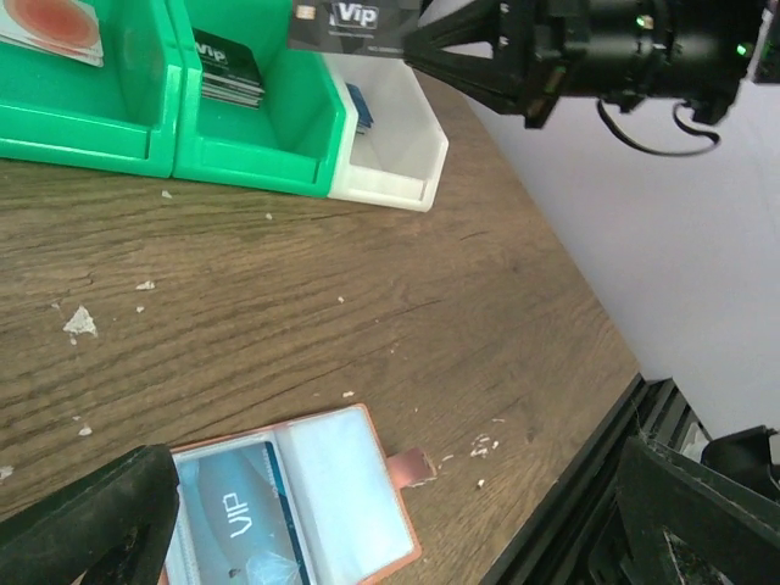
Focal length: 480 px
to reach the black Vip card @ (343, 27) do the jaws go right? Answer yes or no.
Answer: No
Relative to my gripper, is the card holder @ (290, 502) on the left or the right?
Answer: left
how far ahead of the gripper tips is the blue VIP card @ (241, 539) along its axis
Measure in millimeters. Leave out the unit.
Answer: 94
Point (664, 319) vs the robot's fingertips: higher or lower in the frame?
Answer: Higher
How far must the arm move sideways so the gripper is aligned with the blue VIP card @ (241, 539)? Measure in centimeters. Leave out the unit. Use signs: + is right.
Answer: -7.8
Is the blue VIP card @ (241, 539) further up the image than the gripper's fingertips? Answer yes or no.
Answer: No
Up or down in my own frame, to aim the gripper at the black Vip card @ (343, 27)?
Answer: up
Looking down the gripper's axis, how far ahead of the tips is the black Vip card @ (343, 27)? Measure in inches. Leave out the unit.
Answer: 10.6
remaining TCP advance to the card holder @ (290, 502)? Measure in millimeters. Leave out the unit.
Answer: 119
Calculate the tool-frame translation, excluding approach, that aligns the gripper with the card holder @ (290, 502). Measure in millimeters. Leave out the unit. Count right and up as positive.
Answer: [-58, -143]
